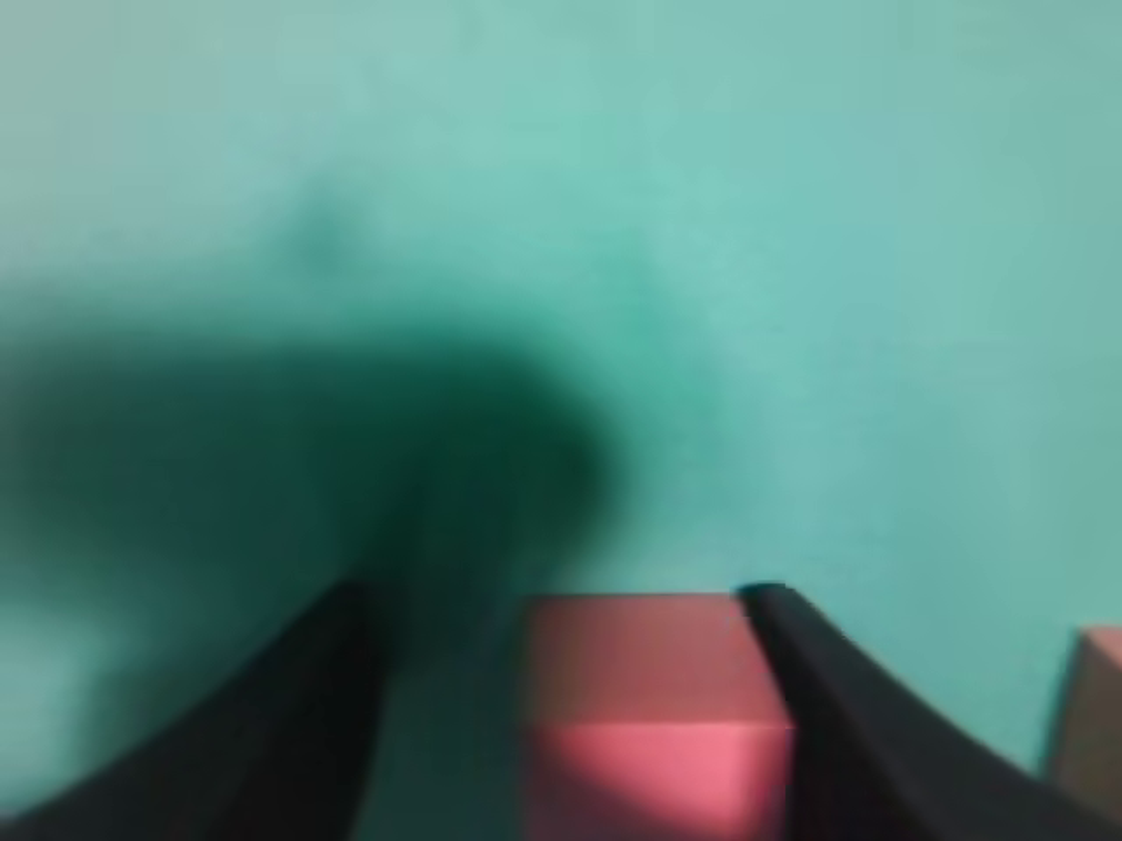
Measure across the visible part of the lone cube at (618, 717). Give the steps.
Actual size ≈ 2.9 cm
Edges: (525, 717), (788, 717)
Size in pixels = 788 - 525 = 263 px
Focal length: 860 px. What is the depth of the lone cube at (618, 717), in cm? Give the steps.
Depth = focal length * actual size / size in pixels = 860 * 2.9 / 263 = 9.5 cm
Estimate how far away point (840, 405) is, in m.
0.114
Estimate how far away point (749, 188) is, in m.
0.107
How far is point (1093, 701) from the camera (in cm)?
11.9
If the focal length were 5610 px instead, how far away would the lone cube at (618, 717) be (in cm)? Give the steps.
Depth = focal length * actual size / size in pixels = 5610 * 2.9 / 263 = 61.9 cm
